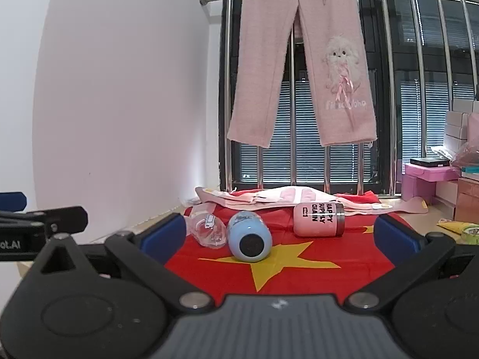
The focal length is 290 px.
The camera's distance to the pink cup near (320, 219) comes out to 639 millimeters.
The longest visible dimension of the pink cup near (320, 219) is 119 millimeters.
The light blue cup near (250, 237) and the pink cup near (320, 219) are 195 millimeters apart.
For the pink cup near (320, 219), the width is 82 millimeters.
